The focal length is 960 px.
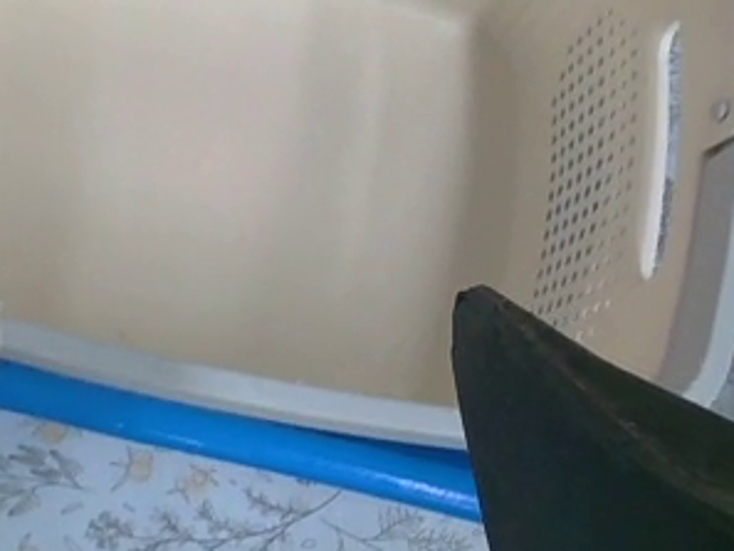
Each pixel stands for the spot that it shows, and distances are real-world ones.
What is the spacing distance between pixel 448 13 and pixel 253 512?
291 millimetres

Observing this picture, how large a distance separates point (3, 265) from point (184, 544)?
166 millimetres

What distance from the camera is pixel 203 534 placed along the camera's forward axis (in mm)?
488

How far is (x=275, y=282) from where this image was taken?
49.9cm

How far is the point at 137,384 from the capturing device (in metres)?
0.29

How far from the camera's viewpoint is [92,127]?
493mm

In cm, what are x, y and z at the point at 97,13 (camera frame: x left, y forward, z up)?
(14.7, 50.5, 14.3)

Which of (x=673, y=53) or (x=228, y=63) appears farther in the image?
(x=228, y=63)

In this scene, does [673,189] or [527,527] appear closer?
[527,527]

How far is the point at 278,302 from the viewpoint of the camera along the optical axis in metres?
0.50

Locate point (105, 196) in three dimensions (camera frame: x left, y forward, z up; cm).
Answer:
(13.6, 48.7, 4.1)

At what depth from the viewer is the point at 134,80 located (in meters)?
0.50

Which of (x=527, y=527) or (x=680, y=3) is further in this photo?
(x=680, y=3)

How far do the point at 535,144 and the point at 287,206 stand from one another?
0.444 feet

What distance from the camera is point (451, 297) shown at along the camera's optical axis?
20.36 inches

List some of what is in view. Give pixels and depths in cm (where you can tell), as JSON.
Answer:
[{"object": "blue tray", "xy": [189, 423]}, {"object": "basket", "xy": [213, 114], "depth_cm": 50.9}]

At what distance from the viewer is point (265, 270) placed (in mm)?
499

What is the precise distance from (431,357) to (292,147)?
132 mm
